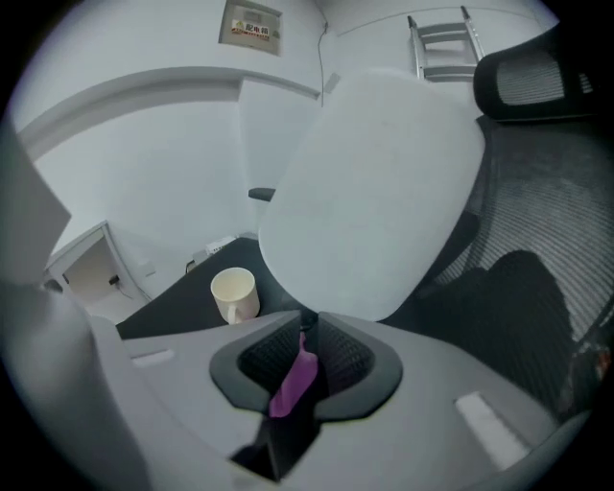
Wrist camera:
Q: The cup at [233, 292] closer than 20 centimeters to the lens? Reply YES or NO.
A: NO
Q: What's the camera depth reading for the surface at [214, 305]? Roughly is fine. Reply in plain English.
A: In camera coordinates, the surface at [214, 305] has a depth of 29 centimeters.
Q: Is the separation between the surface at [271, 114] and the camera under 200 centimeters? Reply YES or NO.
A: YES
